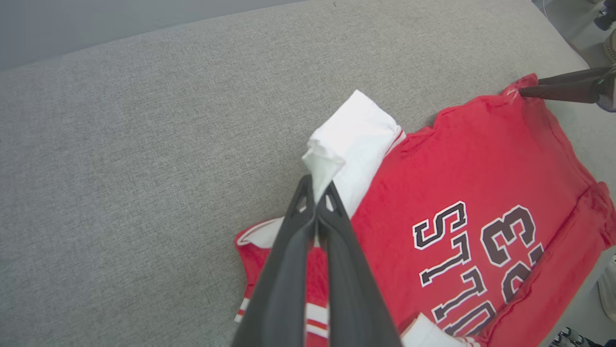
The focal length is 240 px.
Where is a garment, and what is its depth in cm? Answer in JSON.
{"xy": [486, 208], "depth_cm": 24.0}
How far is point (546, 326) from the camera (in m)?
0.220
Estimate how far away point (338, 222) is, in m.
0.078
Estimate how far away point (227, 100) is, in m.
0.221
